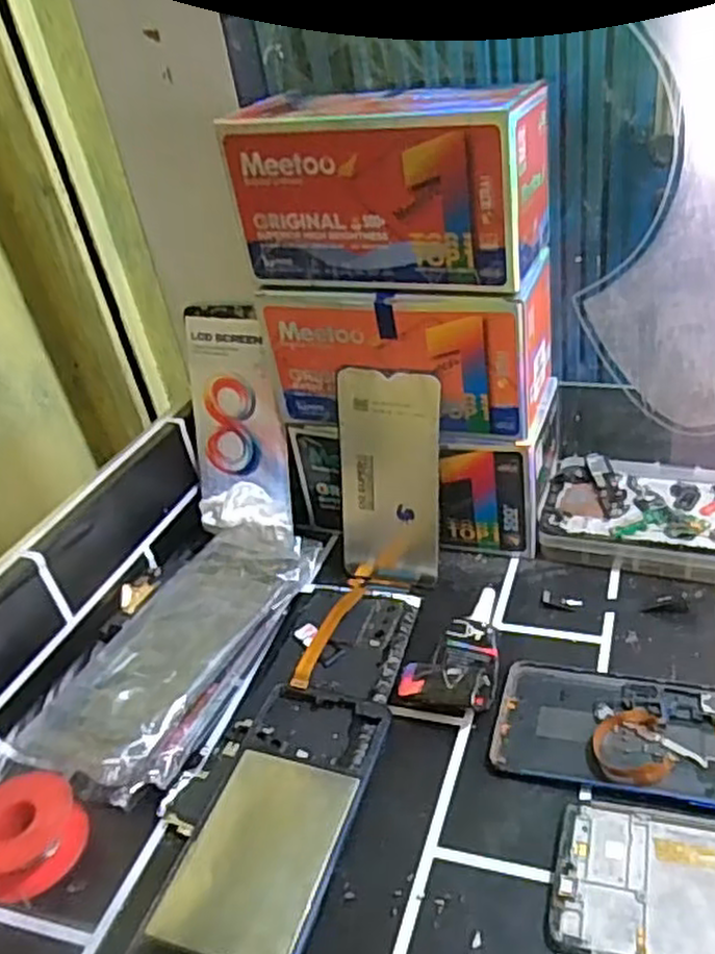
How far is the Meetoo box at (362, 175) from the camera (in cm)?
45.8
